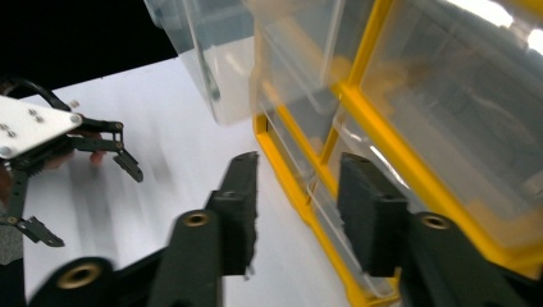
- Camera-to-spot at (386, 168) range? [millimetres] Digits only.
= 166
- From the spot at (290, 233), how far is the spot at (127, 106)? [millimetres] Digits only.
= 321
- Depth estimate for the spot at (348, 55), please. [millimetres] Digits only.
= 161
